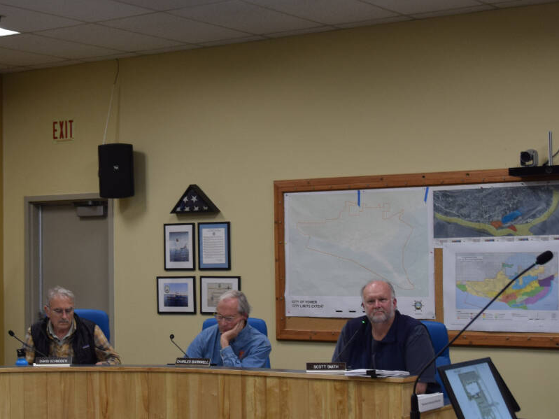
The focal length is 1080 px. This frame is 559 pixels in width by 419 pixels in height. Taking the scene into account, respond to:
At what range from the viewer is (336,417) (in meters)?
4.72

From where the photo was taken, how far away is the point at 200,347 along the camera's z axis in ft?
18.7

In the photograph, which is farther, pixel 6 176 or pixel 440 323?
pixel 6 176

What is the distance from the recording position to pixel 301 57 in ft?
23.8

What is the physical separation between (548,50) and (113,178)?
3.20 meters

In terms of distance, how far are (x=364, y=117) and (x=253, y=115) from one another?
2.82 ft

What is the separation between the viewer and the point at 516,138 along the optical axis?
21.2 feet

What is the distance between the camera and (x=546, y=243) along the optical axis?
6337 millimetres

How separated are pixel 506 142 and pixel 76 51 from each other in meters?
3.12

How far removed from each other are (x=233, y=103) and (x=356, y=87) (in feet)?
3.17

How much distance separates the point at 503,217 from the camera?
647 cm

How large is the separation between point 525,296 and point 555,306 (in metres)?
0.18

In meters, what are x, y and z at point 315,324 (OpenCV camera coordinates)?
(0.23, 0.76, 7.12)

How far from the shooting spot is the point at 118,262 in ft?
26.3

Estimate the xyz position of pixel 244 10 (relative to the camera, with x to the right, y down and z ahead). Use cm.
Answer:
(-21, -119, 645)

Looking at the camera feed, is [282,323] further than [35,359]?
Yes

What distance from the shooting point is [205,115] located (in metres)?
7.65

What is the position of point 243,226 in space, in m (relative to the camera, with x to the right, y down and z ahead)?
(-0.25, 0.12, 7.47)

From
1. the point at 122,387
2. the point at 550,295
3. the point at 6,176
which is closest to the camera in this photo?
the point at 122,387

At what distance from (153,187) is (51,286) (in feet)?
4.22

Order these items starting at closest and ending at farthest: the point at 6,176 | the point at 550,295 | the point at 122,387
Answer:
the point at 122,387, the point at 550,295, the point at 6,176

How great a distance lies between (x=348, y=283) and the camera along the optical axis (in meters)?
7.00

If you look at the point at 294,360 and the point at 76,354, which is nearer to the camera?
the point at 76,354
